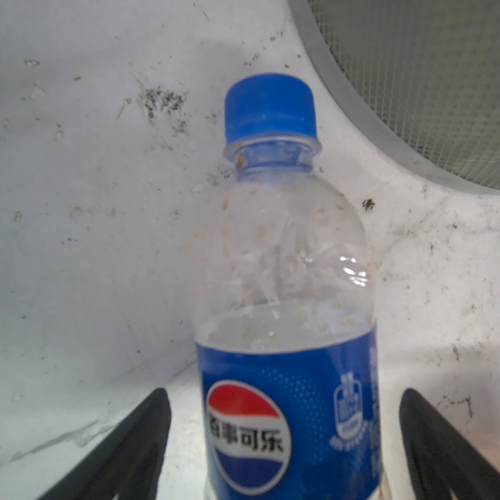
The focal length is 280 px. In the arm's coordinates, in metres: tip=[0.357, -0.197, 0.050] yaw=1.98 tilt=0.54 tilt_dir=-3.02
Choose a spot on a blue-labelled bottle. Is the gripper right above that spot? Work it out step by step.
Blue-labelled bottle: at (291, 379)
Where the gripper would land: (285, 409)
Gap right in the picture ≈ -0.004 m
Gap up in the picture ≈ 0.019 m
Picture right, in the arm's axes = (cos(yaw), sin(yaw)) = (cos(1.98), sin(1.98)) = (-0.398, 0.917)
Picture up, in the arm's axes = (-sin(yaw), cos(yaw)) = (-0.917, -0.398)
Move = gap right × picture right + gap up × picture up = -0.004 × (-0.398, 0.917) + 0.019 × (-0.917, -0.398) = (-0.016, -0.011) m
Goal = tip + move = (0.357, -0.197) + (-0.016, -0.011) = (0.341, -0.208) m
Length of the move = √((-0.016)² + (-0.011)²) = 0.019 m
Lined up (within 0.02 m)? 0.019 < 0.02, so yes
